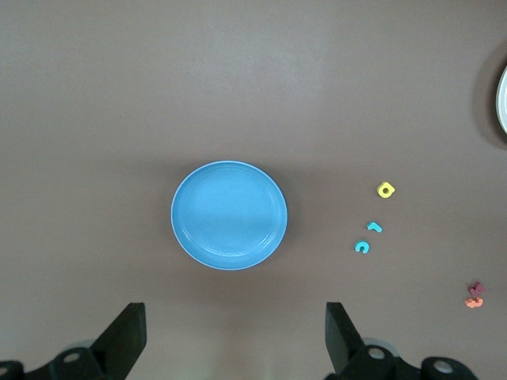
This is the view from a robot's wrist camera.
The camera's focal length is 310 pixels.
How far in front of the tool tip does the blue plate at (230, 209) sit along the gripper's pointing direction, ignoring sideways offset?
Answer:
Close to 38.0 cm.
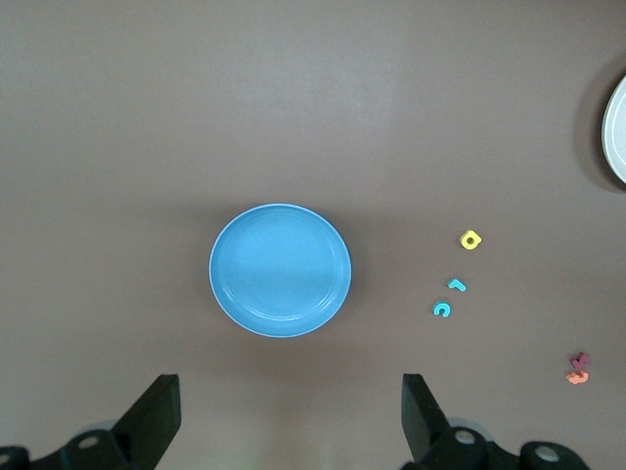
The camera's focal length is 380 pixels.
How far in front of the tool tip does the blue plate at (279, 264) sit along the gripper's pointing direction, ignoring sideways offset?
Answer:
Close to 38.6 cm.
